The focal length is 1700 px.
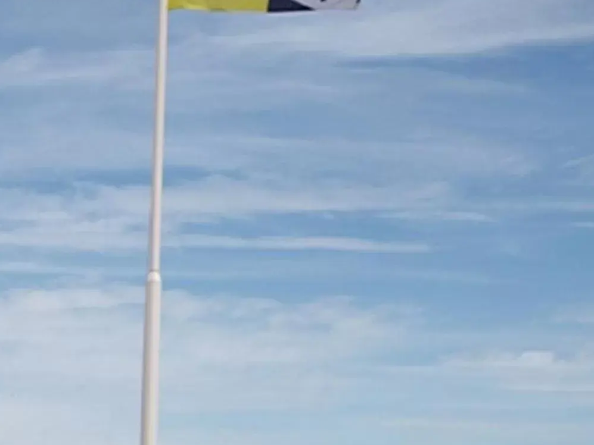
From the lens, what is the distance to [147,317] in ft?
58.8

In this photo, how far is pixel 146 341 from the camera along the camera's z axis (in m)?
17.9

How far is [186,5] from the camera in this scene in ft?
60.7

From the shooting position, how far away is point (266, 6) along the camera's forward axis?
18.2 metres
